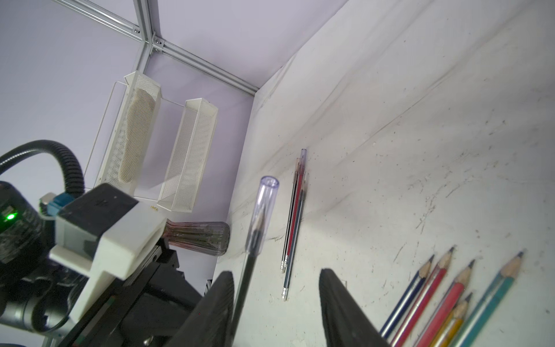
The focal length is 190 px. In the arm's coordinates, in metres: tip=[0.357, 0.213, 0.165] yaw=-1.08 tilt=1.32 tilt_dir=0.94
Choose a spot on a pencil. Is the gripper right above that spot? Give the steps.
Pencil: at (501, 283)
Going straight down, the gripper lands at: (432, 294)
Error right in the picture ≈ 0.043 m
Error up in the picture ≈ 0.003 m
Picture right, in the arm's axes = (cos(yaw), sin(yaw)) = (cos(-1.08), sin(-1.08)) = (0.471, -0.882)
Picture up, in the arm's axes = (-sin(yaw), cos(yaw)) = (0.882, 0.471)
Move = error right × picture right + error up × picture up = 0.043 × (0.471, -0.882) + 0.003 × (0.882, 0.471) = (0.023, -0.037) m
Goal = tip + move = (0.357, 0.213) + (0.023, -0.037) = (0.380, 0.176) m
Length of the move = √(0.023² + (-0.037)²) = 0.044 m
Lined up (within 0.02 m)? 0.044 ≥ 0.02, so no
